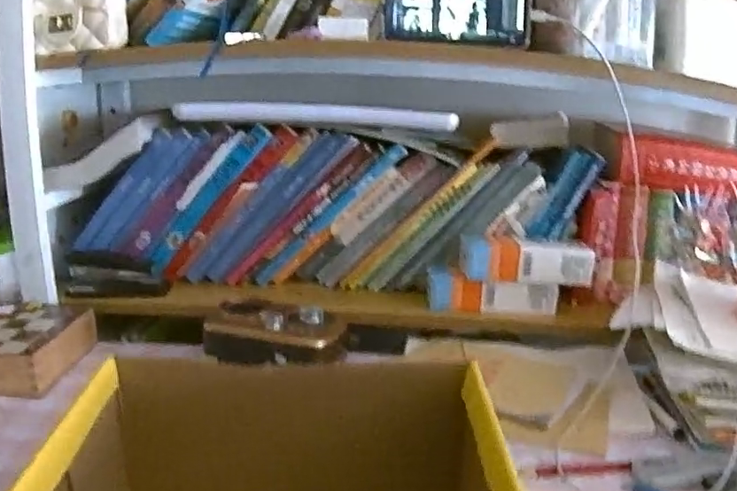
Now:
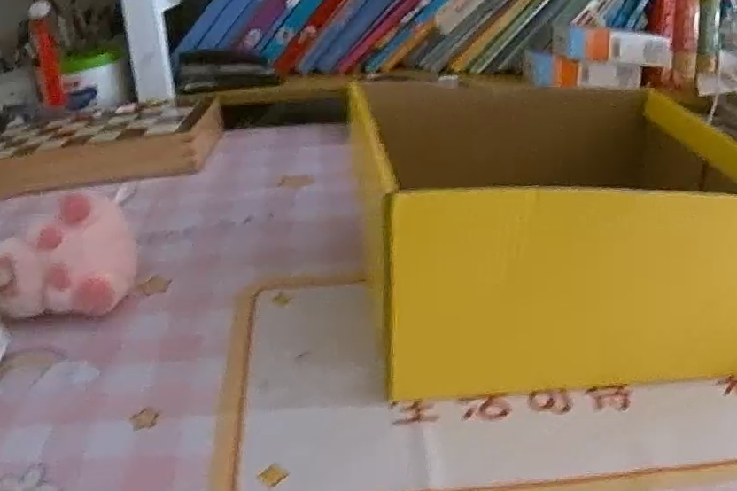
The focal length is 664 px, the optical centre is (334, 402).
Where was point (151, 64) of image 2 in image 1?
[32, 265]
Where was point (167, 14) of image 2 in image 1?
[60, 209]
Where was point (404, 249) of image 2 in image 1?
out of view
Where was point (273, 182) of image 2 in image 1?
hidden
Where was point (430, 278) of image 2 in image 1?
out of view
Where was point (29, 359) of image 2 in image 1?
out of view
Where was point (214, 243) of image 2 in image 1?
out of view
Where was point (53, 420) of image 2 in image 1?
out of view
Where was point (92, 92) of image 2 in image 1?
out of view
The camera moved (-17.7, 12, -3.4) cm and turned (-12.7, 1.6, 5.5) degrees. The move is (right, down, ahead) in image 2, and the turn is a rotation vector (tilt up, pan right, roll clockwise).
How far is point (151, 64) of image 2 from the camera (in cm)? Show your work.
Match in image 1: (32, 265)
Lens distortion: too large to triangulate
Depth by eye ≈ 68.4 cm
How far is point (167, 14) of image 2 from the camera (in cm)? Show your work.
Match in image 1: (60, 209)
Lens distortion: too large to triangulate
Depth by eye ≈ 72.1 cm
